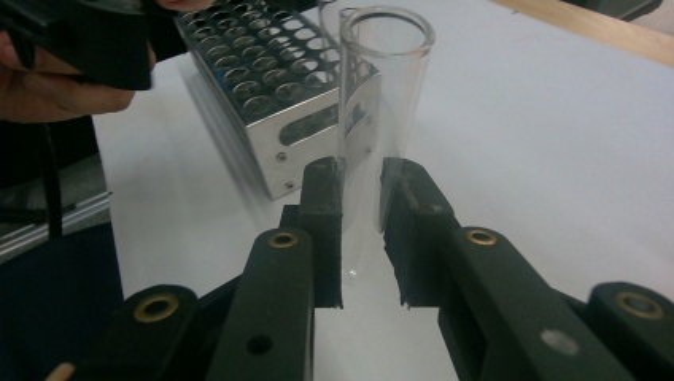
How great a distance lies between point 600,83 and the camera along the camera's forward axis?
1.047 feet

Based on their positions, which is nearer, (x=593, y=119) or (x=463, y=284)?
(x=463, y=284)

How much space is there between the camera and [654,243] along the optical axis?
21.4 cm

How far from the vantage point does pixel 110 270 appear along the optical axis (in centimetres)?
29.4

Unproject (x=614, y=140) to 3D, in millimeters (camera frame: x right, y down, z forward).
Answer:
(220, -40, 272)

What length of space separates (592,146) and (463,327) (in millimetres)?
273

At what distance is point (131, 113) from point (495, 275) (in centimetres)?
41.1

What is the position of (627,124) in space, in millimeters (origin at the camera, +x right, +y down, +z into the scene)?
(238, -54, 281)

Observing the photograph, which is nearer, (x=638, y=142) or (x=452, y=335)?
(x=452, y=335)

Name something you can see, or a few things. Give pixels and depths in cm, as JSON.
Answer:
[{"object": "tube", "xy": [374, 111], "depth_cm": 6.9}]

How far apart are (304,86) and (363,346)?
6.72 inches

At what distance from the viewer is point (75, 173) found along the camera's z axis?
1309mm

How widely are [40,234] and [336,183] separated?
5.002 feet

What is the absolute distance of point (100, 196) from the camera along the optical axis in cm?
122.7

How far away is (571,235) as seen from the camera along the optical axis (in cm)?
22.4

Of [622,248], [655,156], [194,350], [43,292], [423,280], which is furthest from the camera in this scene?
[43,292]

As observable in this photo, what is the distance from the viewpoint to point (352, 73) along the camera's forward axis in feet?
0.218

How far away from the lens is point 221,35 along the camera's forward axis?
0.305m
